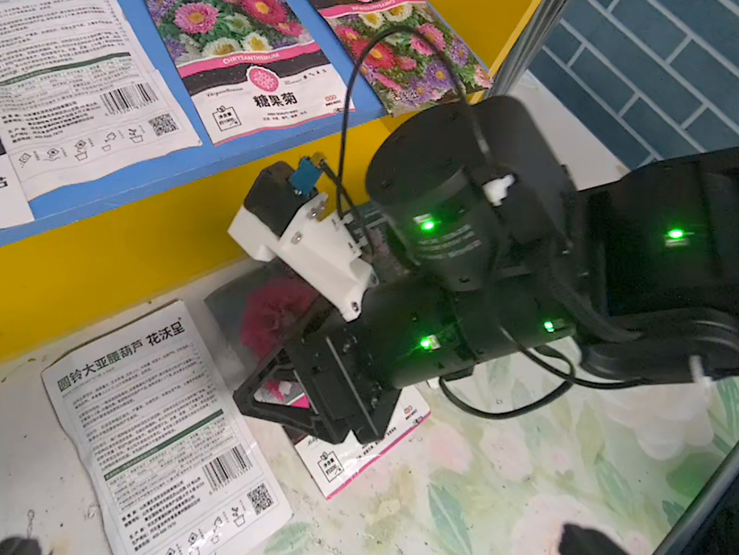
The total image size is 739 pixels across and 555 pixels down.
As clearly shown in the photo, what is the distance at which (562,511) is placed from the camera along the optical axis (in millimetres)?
469

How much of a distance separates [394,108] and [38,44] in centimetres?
24.7

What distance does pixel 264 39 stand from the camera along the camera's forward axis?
390 millimetres

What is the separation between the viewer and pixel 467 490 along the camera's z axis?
0.446 meters

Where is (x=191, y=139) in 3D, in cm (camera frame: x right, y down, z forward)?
(-11.4, -8.1, 32.4)

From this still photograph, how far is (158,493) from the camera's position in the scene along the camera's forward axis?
36.4 centimetres

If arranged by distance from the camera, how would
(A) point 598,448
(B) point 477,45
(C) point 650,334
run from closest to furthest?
(C) point 650,334, (B) point 477,45, (A) point 598,448

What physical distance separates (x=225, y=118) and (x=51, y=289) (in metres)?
0.187

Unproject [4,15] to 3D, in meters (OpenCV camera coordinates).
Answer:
(-0.238, -0.159, 0.312)

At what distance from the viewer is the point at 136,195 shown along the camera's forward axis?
30.3cm

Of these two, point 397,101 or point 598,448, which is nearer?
point 397,101

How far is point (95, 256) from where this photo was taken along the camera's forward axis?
0.410 meters

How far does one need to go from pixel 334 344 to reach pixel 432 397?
194 mm

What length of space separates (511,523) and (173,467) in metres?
0.259

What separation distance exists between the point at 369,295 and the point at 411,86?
19.5cm

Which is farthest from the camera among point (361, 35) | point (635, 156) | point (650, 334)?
point (635, 156)

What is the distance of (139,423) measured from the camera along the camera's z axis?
37.8 centimetres

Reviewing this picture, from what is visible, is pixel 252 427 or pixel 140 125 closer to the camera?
pixel 140 125

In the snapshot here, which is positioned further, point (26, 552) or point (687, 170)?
point (687, 170)

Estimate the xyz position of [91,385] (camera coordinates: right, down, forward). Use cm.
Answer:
(-20.3, 7.2, 37.5)

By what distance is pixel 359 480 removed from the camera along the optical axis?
42.0 centimetres

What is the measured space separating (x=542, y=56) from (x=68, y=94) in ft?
2.206

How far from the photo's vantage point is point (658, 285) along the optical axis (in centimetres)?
22.3
